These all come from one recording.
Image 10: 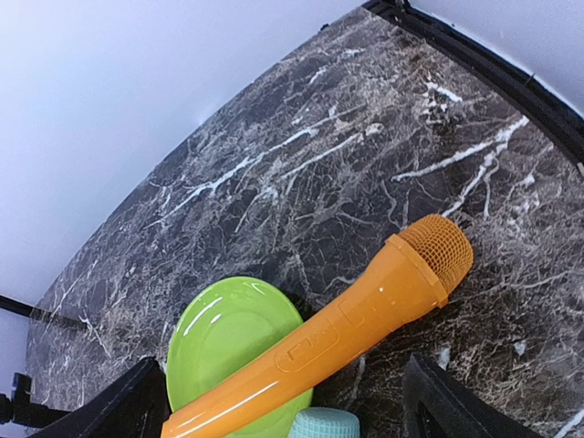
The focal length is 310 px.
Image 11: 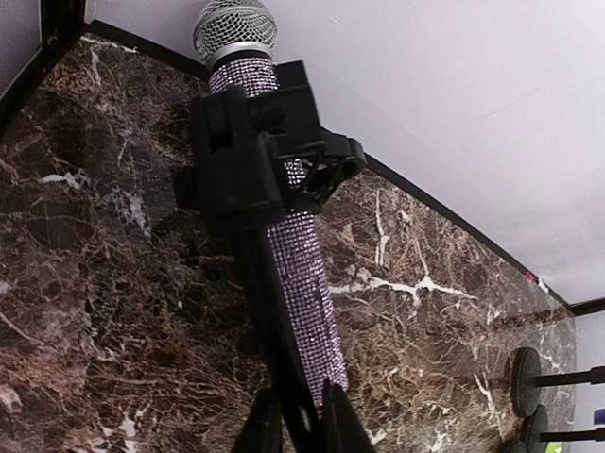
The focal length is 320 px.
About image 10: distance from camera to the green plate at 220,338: 245 mm
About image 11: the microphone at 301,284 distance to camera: 148 mm
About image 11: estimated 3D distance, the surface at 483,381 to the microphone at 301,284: 307 mm
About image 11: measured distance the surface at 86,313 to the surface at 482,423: 401 mm
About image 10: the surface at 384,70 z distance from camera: 276 mm
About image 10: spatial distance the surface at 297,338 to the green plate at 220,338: 107 mm
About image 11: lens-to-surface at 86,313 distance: 141 mm
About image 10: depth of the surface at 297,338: 163 mm
